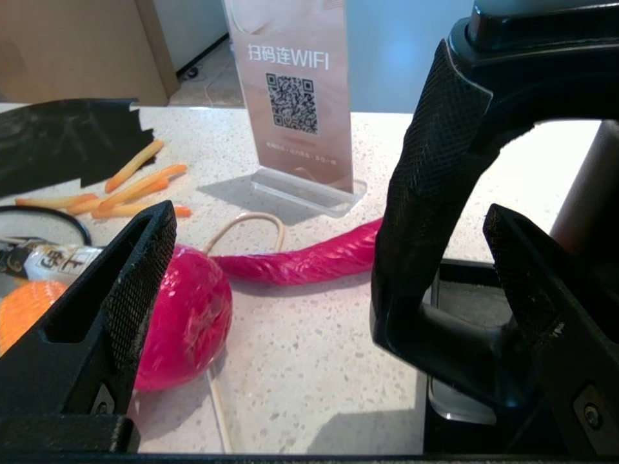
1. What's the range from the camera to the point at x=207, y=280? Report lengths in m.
About 0.210 metres
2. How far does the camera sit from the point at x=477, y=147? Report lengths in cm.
About 9.5 centimetres
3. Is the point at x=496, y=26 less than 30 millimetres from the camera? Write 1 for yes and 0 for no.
0
